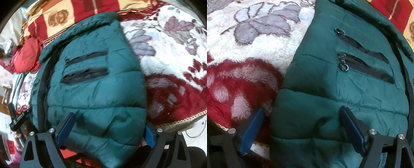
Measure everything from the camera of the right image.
Prompt: what is the distance from camera to the spot at (319,39) minus the distance to the spot at (308,107)
Response: around 2.9 cm

Prompt: Straight-line distance, the spot at (293,137) to the green jacket located at (349,79)?
Response: around 8.2 cm

Prompt: Which is closer to where the photo was taken from, the spot at (275,41) or the spot at (293,137)?
Response: the spot at (293,137)

